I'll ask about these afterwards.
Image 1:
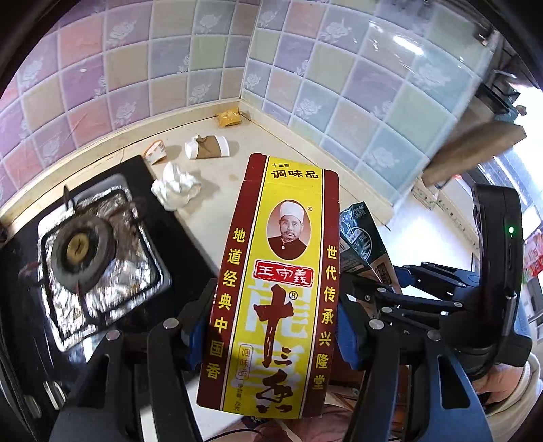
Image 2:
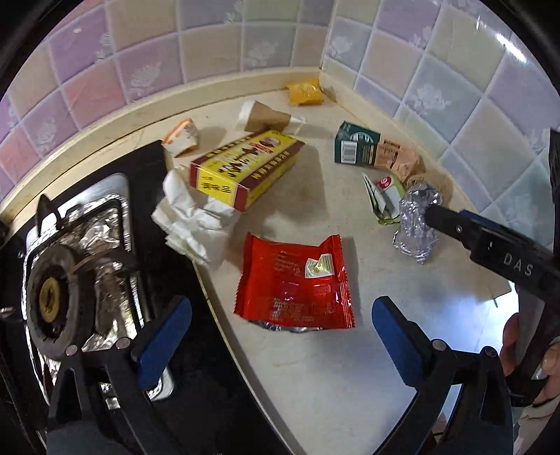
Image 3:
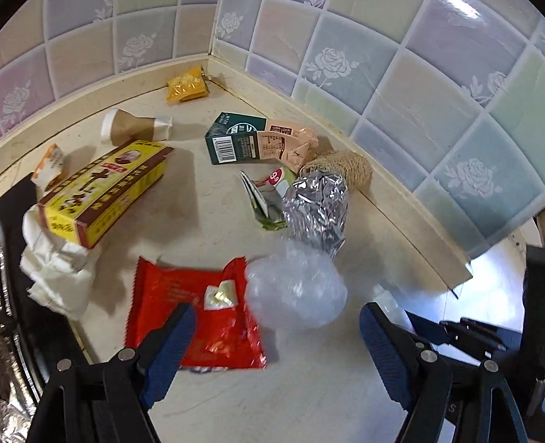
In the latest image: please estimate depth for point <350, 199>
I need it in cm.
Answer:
26.1cm.
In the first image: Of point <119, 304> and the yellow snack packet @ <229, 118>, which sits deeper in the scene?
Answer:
That's the yellow snack packet @ <229, 118>.
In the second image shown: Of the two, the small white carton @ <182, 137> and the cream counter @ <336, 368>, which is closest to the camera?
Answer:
That would be the cream counter.
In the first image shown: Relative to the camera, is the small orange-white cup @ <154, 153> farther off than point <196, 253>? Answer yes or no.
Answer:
yes
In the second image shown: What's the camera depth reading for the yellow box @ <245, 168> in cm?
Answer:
Estimated at 16.1cm.
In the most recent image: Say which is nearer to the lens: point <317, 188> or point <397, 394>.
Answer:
Point <397, 394> is nearer.
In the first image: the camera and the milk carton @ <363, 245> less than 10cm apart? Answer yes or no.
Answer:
no
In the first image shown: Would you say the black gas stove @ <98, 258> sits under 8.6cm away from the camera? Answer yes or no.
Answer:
no
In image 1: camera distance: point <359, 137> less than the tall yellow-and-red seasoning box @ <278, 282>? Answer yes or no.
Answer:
no
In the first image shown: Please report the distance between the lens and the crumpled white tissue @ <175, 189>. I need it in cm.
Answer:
The crumpled white tissue @ <175, 189> sits about 28.3cm away.
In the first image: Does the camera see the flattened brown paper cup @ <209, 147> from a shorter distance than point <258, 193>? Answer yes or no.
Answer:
no
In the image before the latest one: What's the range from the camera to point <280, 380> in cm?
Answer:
I'd estimate 14.1cm.
